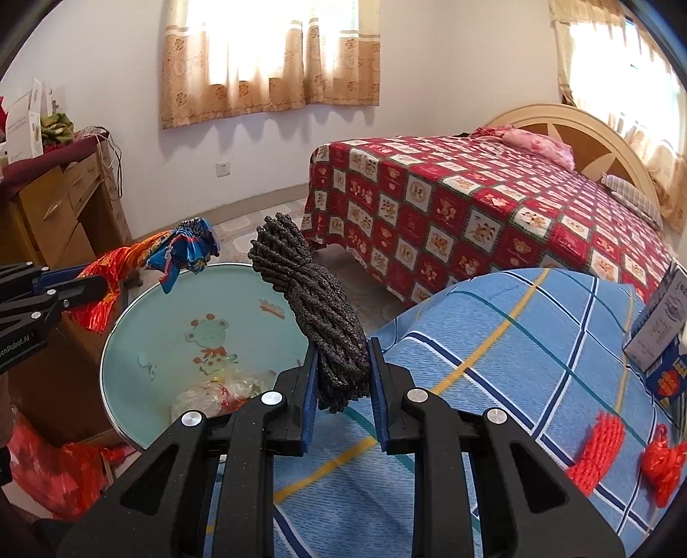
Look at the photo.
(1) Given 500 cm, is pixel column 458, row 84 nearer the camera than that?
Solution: yes
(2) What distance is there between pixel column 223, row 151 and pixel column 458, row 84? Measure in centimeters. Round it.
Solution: about 231 cm
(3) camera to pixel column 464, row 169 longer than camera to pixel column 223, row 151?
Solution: no
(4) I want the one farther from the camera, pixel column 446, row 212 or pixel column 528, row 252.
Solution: pixel column 446, row 212
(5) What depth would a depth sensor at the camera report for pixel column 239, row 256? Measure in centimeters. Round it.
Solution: about 133 cm
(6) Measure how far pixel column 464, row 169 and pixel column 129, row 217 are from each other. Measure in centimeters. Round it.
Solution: about 171 cm
